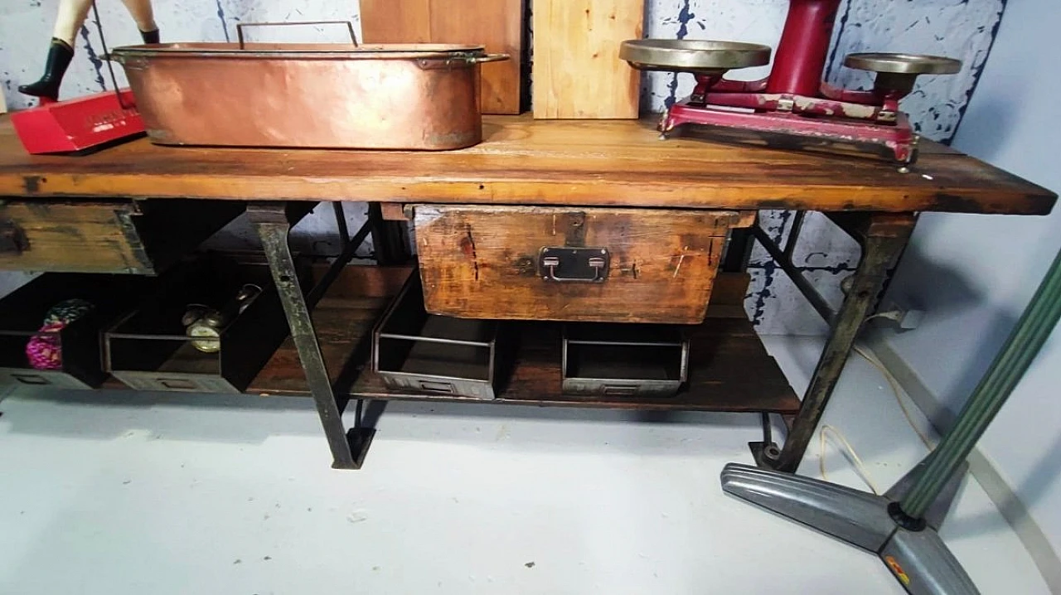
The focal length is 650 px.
Q1. Need depth of the metal latch on crate @ (574,264) from the camera.
A1. around 113.9 centimeters

Q2. How long is the copper fish kettle @ (307,94) at its longest point?
A2. around 60.8 centimeters

Q3. Of the copper pot lid @ (309,51) and the lower wooden shelf @ (536,355), which is a longer way from the camera?
A3. the lower wooden shelf

Q4. What's the range from the camera to the copper fish kettle @ (307,94)?
A4. around 115.3 centimeters

Q5. Pick the larger object: the copper pot lid @ (309,51) or the metal latch on crate @ (574,264).
A5. the copper pot lid

